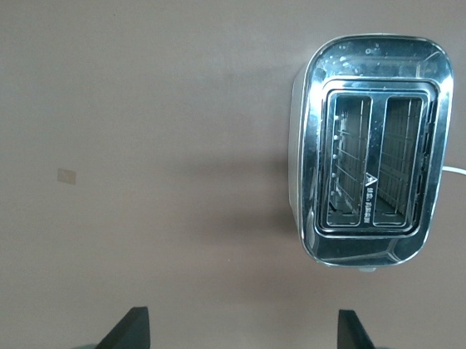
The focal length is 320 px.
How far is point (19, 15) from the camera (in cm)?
46.1
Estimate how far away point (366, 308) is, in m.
0.600
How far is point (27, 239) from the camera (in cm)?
55.6
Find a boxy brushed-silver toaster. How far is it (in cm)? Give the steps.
Pixel: (371, 97)
Endpoints: (355, 266), (378, 34)
Size in pixels = sqrt((378 - 355)**2 + (266 - 34)**2) = 233 px
Physical size ~ 24.6 cm
Depth = focal length * physical size / size in pixels = 320 * 24.6 / 233 = 33.8 cm
